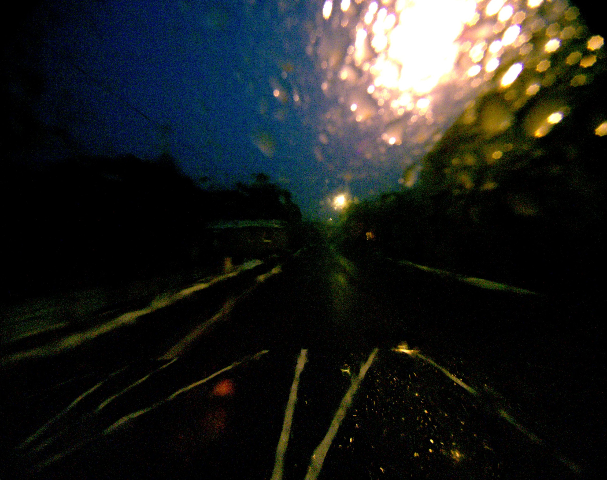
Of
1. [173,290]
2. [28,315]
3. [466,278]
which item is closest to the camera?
[28,315]

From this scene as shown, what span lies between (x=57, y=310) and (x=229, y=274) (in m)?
5.07

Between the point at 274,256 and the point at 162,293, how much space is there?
14.1 metres

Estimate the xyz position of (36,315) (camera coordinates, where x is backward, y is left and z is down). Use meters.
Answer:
(-4.04, 5.08, 1.38)

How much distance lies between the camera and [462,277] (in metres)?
7.93

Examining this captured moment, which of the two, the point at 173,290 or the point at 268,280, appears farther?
the point at 268,280

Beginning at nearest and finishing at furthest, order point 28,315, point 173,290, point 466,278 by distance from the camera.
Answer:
point 28,315, point 173,290, point 466,278

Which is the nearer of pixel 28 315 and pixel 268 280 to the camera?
pixel 28 315

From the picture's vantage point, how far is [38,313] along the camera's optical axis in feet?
13.8

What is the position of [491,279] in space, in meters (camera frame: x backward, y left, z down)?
(-7.37, -6.47, 1.29)

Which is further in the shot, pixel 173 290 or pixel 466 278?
pixel 466 278

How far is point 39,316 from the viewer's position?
4.01 m

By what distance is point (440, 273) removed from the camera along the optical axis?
895 cm

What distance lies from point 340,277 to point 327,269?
263 cm

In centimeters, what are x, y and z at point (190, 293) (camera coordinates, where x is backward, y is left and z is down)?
(-622, 332, 149)

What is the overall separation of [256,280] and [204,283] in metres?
1.96

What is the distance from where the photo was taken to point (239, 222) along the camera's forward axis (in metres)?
21.0

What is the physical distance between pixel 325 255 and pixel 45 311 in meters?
17.2

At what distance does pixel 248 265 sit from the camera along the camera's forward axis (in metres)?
14.6

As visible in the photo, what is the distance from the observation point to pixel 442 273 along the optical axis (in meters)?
8.91

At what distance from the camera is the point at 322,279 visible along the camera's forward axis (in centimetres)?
854

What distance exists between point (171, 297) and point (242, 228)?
15.2 metres

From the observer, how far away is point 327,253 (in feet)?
76.9
